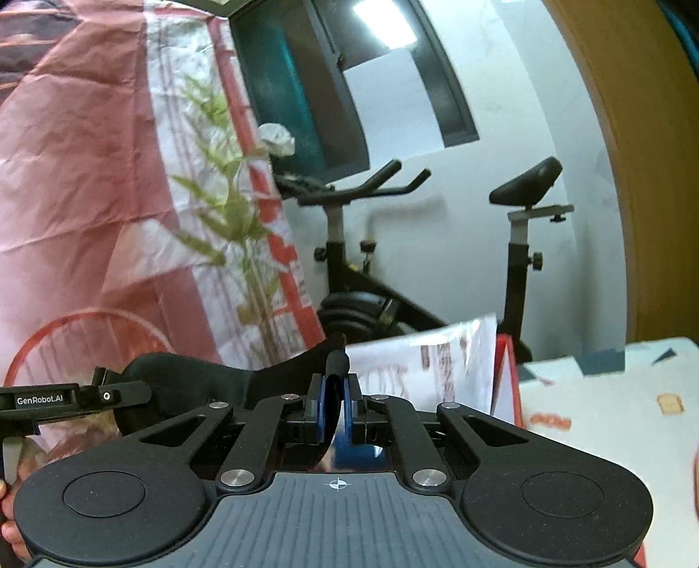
depth reading for the point at (207, 234) (millimetres): 710
the point at (117, 66) depth estimate (millimetres): 464
depth reading for the point at (72, 221) (millimetres): 427
